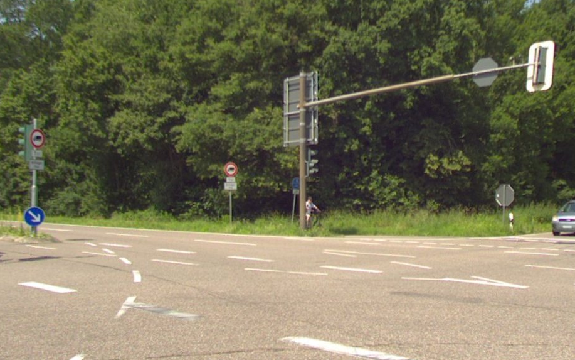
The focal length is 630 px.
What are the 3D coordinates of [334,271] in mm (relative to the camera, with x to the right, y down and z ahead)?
(952, 1756, 12414)

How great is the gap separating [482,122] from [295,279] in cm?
2949

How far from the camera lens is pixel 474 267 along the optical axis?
1315 centimetres

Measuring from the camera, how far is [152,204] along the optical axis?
43620mm

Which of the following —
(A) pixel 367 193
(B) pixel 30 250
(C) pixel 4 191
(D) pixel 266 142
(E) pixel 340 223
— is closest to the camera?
(B) pixel 30 250

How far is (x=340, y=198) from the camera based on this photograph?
3670cm

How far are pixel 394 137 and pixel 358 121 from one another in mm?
2840

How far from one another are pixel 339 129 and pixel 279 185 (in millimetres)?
4523

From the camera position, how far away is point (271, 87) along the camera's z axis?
115ft

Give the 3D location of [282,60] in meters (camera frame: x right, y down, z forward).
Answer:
(-0.25, -6.33, 34.40)

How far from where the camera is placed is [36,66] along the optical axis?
57208mm

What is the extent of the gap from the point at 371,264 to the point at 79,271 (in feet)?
19.9

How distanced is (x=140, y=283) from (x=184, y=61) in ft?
91.4

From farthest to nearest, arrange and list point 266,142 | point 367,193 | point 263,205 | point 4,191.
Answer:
point 4,191 → point 263,205 → point 367,193 → point 266,142

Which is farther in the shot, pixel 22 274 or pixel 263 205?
pixel 263 205

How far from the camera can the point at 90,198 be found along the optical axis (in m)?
43.9

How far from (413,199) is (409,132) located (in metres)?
3.83

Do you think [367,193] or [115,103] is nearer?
[367,193]

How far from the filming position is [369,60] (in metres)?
40.2

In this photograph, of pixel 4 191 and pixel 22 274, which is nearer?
pixel 22 274

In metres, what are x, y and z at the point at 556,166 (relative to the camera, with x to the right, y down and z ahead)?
(21.91, -1.04, 49.89)

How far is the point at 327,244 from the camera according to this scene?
2079 cm

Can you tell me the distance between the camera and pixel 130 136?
38794 millimetres
